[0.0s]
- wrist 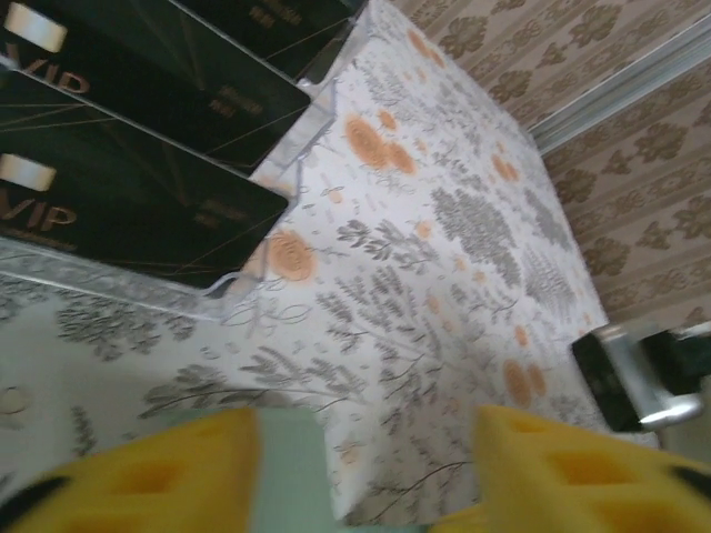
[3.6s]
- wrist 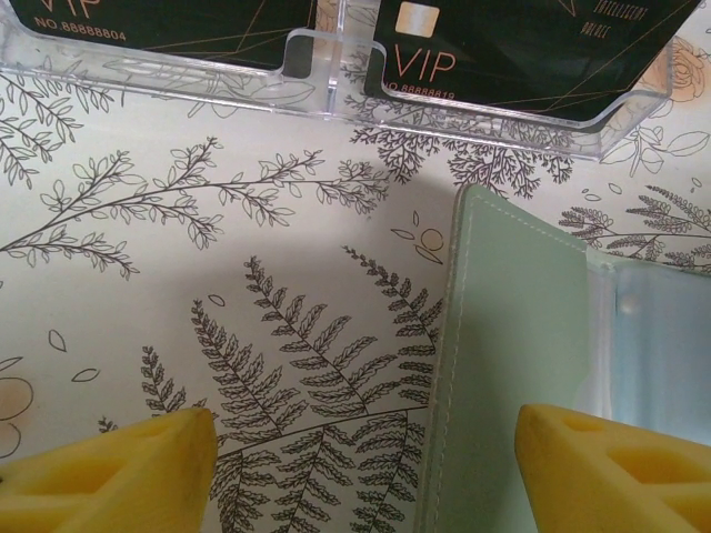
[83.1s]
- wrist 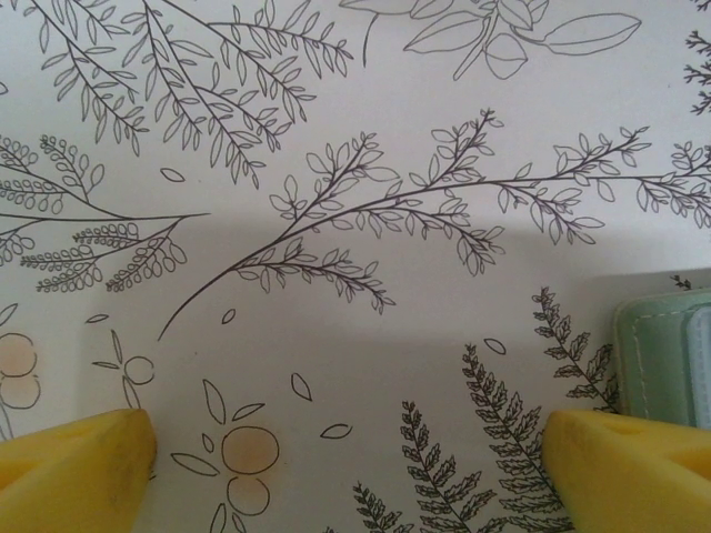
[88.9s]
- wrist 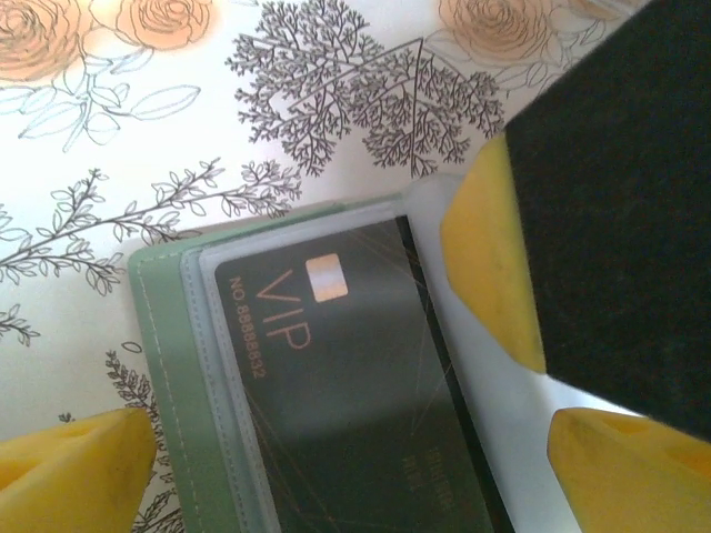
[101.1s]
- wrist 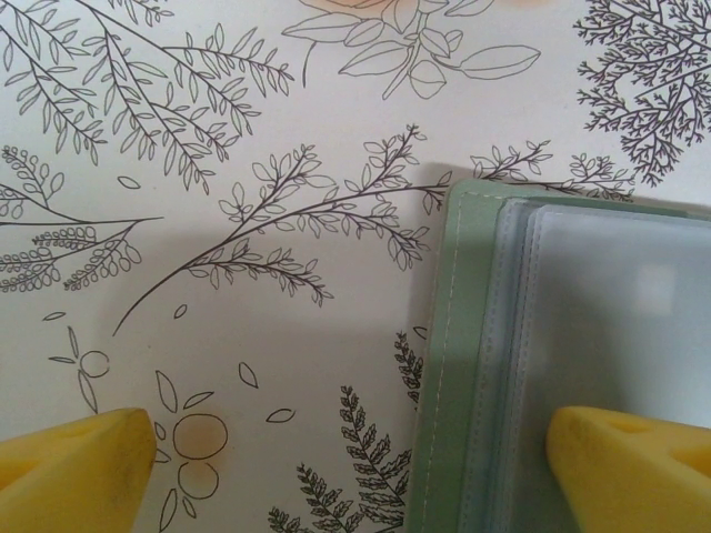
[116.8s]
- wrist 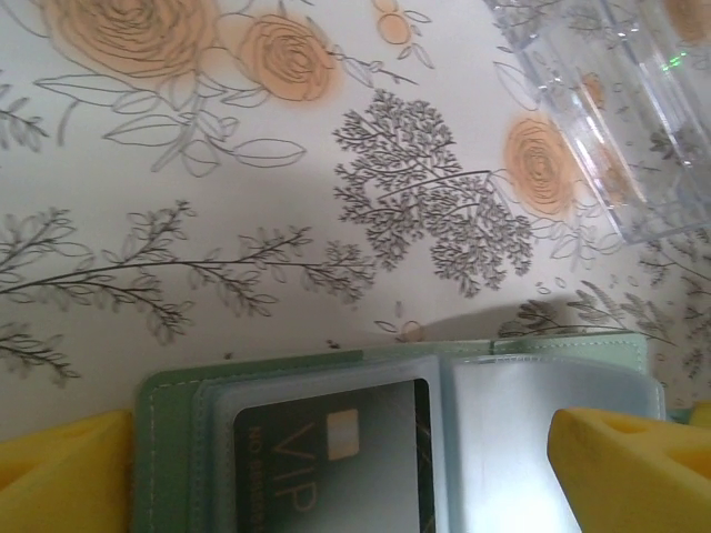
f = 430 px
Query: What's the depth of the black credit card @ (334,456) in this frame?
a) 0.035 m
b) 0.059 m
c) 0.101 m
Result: c
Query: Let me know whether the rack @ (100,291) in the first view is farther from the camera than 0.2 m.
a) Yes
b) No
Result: b
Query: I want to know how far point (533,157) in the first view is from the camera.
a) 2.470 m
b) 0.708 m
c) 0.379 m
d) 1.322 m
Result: b
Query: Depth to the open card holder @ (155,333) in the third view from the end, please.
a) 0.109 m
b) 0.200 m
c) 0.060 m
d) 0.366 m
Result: a
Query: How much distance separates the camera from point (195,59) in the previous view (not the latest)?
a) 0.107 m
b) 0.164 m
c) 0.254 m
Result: a
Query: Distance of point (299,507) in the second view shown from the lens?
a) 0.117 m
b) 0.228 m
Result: a
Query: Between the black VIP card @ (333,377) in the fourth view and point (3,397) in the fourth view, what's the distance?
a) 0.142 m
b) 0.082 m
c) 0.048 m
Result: b
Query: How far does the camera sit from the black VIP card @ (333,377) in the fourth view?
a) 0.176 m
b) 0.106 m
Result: b
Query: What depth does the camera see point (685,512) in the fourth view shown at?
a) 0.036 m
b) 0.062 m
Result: b
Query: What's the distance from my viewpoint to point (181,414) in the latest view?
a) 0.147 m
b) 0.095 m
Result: b
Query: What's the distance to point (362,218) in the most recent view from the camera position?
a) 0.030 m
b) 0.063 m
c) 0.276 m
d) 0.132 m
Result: d
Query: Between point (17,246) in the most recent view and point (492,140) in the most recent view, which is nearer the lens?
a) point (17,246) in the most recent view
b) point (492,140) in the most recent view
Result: a
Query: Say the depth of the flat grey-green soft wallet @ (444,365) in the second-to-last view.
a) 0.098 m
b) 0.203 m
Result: a
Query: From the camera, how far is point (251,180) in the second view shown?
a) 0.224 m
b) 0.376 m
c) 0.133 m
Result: c
